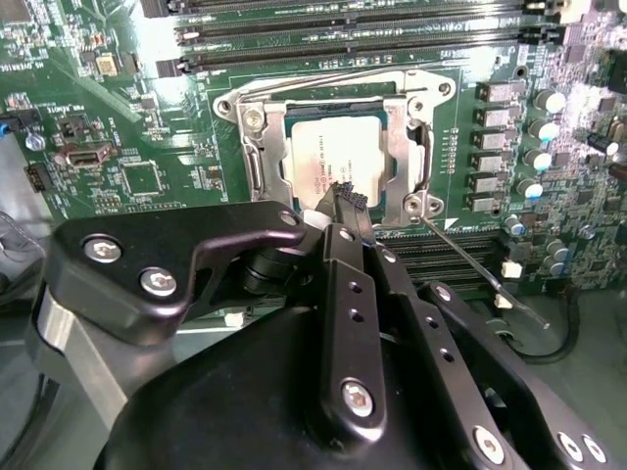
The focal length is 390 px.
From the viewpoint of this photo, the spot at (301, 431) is 2.5 in away.
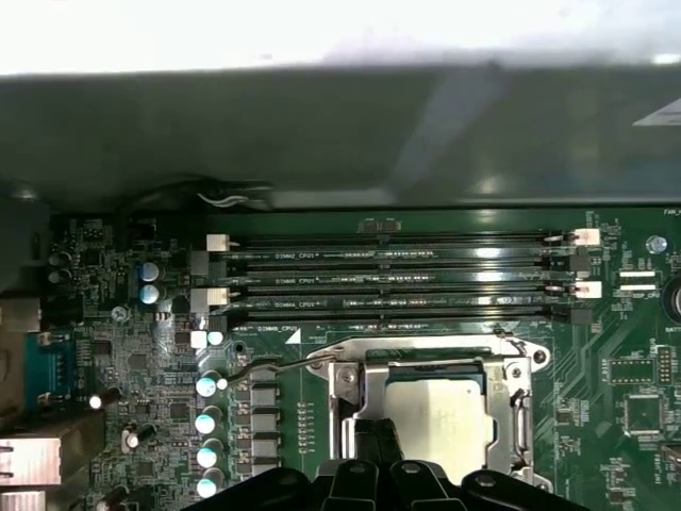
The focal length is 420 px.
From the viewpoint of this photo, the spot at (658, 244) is 7.0 in away.
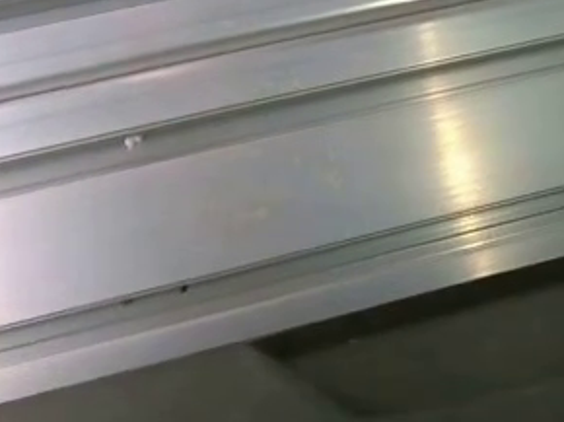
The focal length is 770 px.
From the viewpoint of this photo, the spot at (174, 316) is 8.1 in away.
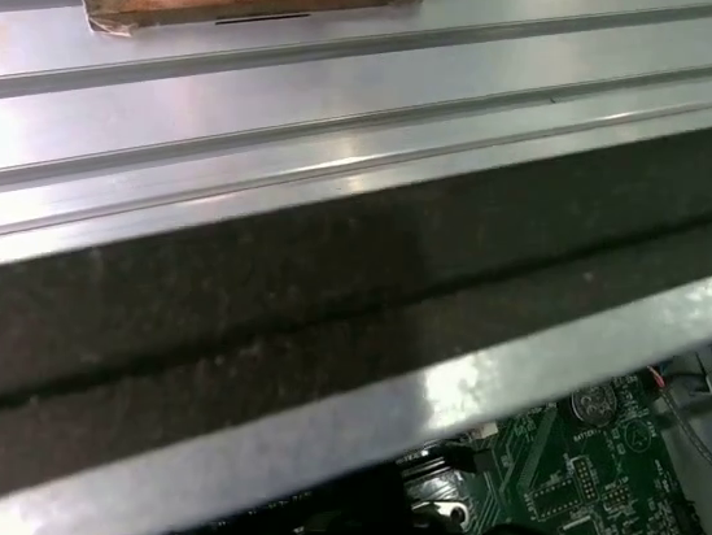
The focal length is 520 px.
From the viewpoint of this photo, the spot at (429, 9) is 10.0 in away.
